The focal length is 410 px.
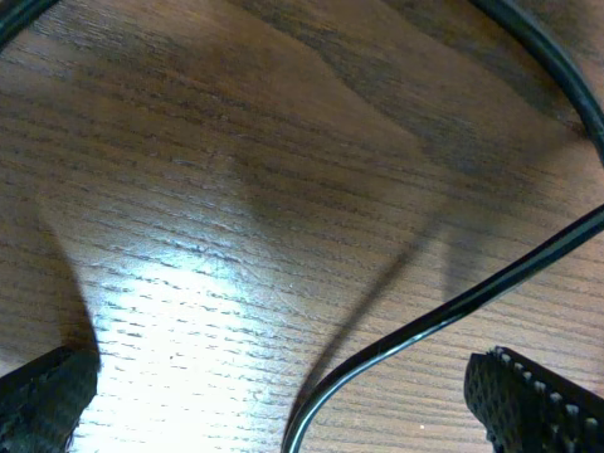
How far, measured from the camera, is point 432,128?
9.4cm

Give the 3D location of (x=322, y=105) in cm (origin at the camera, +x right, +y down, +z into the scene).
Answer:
(0.4, -2.5, 8.6)

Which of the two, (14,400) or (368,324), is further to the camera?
(368,324)

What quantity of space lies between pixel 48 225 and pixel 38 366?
28mm

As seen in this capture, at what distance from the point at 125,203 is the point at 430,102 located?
6.9cm

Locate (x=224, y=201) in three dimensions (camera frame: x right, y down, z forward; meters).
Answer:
(-0.017, -0.005, 0.088)

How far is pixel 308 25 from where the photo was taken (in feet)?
0.261

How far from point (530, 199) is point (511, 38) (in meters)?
0.040

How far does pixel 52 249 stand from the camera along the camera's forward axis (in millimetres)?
83

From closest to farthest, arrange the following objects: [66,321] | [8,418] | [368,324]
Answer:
1. [8,418]
2. [66,321]
3. [368,324]

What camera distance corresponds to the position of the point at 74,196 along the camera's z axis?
0.263 feet

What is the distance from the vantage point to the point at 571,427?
0.069 m

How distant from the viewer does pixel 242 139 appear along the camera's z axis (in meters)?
0.084

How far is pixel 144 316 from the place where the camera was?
0.306ft

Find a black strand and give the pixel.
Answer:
[407,340]

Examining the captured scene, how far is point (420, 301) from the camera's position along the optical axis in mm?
111

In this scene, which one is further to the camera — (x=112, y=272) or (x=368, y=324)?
(x=368, y=324)

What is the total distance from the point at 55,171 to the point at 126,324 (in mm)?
37
